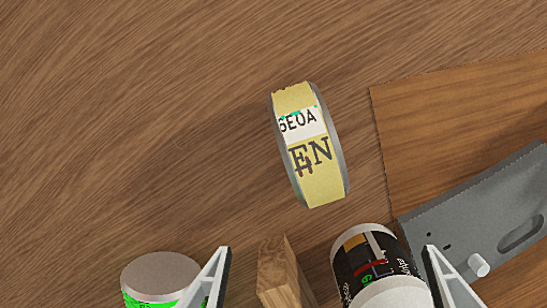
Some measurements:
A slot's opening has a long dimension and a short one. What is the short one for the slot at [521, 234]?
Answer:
2.6 centimetres.
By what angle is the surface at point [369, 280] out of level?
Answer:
90 degrees.
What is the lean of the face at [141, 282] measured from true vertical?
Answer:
0 degrees.
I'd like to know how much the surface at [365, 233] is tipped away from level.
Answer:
89 degrees.
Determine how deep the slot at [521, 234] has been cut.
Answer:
0.8 centimetres.
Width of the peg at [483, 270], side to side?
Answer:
1.5 centimetres.
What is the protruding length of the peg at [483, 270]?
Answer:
2.1 centimetres.
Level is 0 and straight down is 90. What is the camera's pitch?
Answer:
74 degrees.
